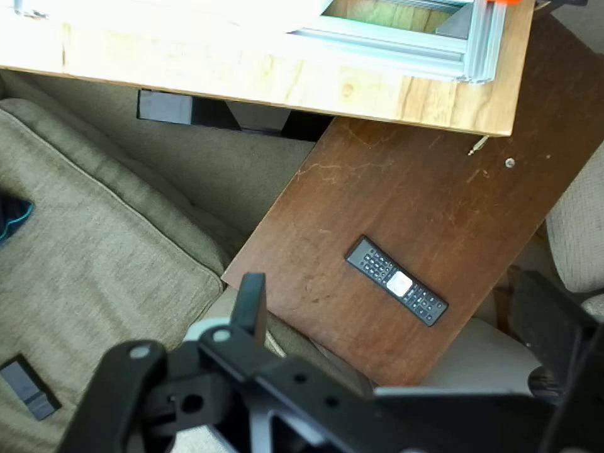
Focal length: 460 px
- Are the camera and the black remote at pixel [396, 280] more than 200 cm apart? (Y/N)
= N
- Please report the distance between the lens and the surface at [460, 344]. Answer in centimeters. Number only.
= 112.7
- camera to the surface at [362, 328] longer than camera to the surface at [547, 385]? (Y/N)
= N
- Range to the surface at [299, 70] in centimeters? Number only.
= 49.1
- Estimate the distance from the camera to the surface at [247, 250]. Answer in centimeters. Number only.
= 74.5
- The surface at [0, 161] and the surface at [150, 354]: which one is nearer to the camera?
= surface at [150, 354]
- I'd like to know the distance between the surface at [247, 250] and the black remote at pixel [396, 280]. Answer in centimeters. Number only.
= 24.5
